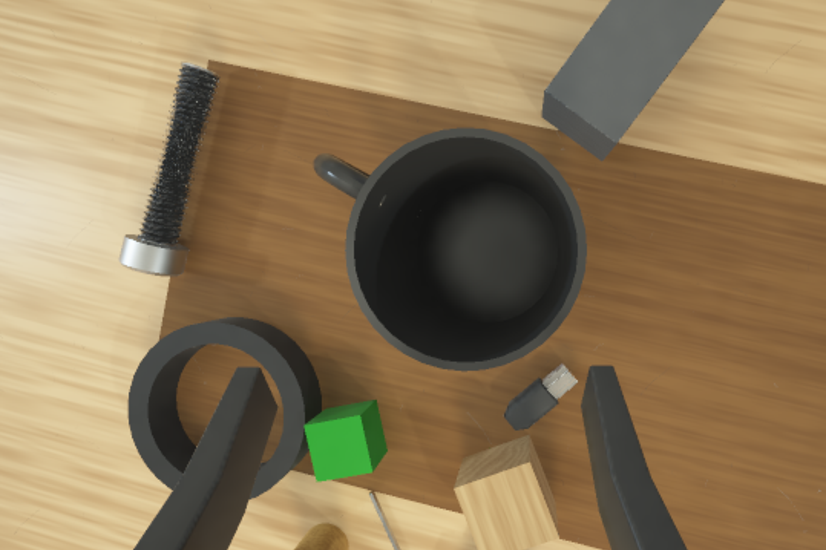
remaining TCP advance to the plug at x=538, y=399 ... 0.097 m
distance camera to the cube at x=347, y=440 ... 0.275 m
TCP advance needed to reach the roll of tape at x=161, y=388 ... 0.113 m
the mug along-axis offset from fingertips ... 0.160 m
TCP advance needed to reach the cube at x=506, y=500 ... 0.052 m
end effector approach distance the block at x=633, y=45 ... 0.178 m
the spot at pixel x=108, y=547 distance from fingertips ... 0.331 m
